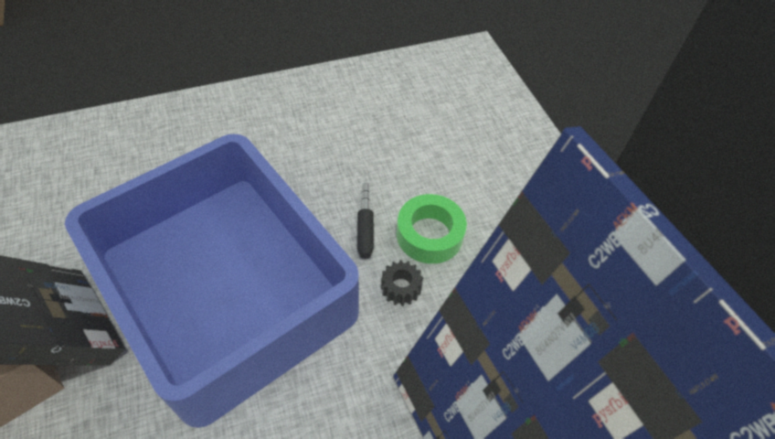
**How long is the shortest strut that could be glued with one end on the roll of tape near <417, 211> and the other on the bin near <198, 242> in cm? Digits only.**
5.5

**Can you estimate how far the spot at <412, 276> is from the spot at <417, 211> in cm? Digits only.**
5.8

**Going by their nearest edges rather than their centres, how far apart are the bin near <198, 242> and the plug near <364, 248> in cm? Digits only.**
2.3

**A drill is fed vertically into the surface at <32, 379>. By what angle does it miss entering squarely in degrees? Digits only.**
90

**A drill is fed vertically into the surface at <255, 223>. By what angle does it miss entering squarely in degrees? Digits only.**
0

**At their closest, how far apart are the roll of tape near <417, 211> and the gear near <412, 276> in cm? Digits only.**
1.1

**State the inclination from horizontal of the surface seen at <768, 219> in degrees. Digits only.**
90

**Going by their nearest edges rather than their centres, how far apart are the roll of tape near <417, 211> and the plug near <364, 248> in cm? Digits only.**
1.8

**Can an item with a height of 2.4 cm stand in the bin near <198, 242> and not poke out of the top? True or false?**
true

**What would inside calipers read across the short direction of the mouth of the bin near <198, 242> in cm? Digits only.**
12.0

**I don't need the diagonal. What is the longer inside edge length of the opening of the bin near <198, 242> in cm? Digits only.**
14.7

